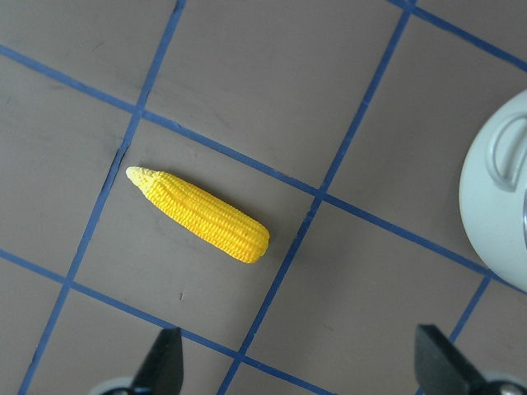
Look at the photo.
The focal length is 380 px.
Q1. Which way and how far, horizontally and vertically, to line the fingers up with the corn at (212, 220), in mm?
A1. 72 left and 5 up

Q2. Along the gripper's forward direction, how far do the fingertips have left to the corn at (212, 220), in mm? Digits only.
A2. 268

